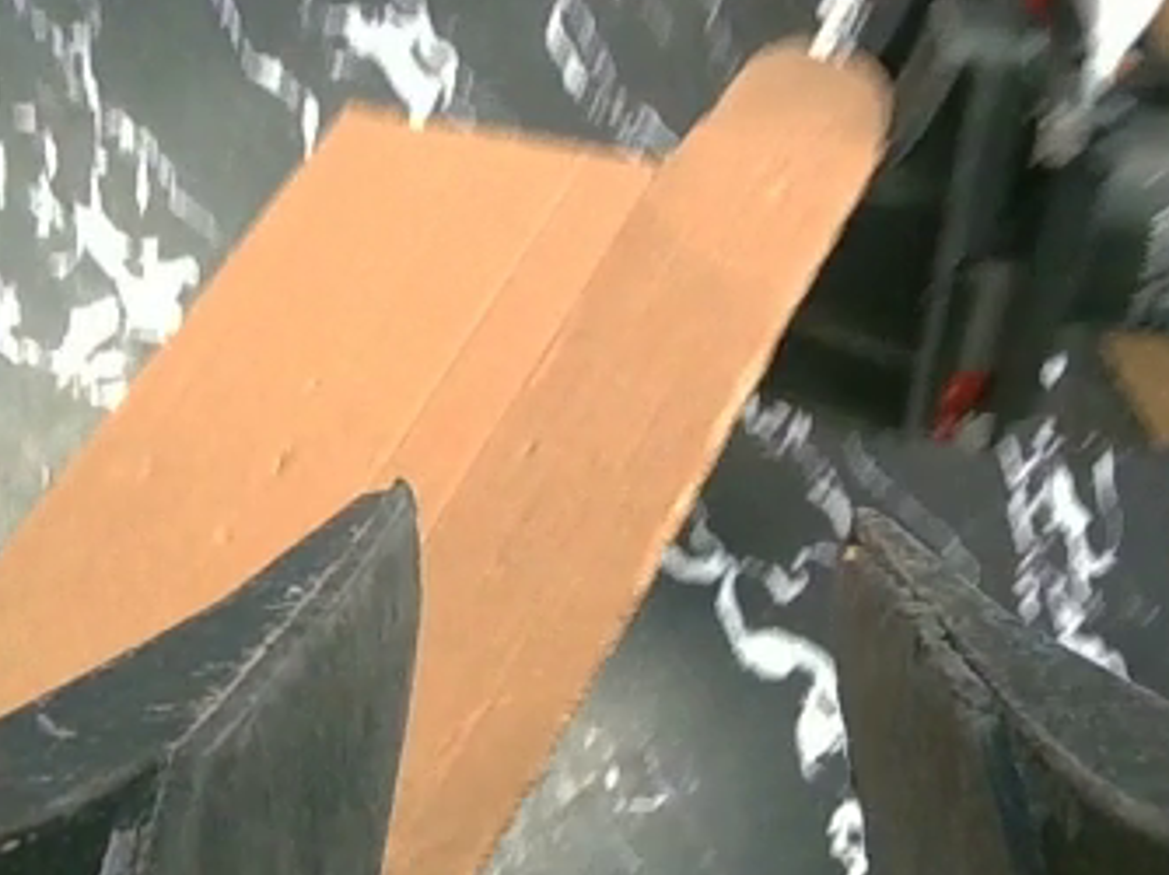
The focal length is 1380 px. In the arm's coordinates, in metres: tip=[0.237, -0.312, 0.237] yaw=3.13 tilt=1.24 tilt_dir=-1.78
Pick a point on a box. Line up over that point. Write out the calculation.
Box: at (470, 386)
Spot straight below the gripper: (192, 681)
Offset right in the image ≈ 0.023 m
Offset up in the image ≈ 0.048 m
Image right, in the arm's axes = (cos(yaw), sin(yaw)) = (cos(3.13), sin(3.13)) = (-1.000, 0.012)
Image up, in the arm's axes = (-sin(yaw), cos(yaw)) = (-0.012, -1.000)
Move = offset right × image right + offset up × image up = 0.023 × (-1.000, 0.012) + 0.048 × (-0.012, -1.000) = (-0.024, -0.048) m
Goal = tip + move = (0.237, -0.312) + (-0.024, -0.048) = (0.213, -0.360) m
Distance to move = √((-0.024)² + (-0.048)²) = 0.054 m
Lined up before the move (within 0.02 m)? 0.054 ≥ 0.02, so no
